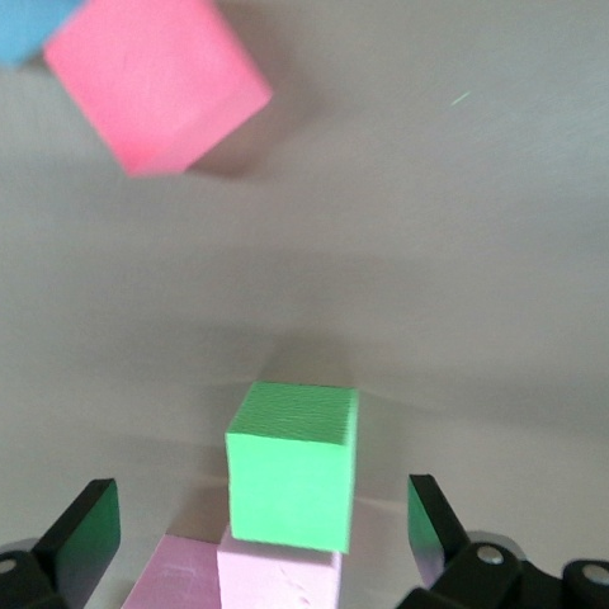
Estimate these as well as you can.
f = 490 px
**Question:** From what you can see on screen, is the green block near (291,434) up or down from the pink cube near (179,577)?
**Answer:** Up.

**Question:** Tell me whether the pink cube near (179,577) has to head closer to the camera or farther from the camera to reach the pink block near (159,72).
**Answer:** Closer.

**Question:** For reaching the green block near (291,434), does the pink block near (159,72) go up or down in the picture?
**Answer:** Down.

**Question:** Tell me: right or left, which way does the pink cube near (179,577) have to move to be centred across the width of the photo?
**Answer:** Right.

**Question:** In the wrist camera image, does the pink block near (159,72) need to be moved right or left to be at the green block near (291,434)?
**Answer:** Right.

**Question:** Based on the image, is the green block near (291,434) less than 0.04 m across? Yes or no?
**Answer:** No.

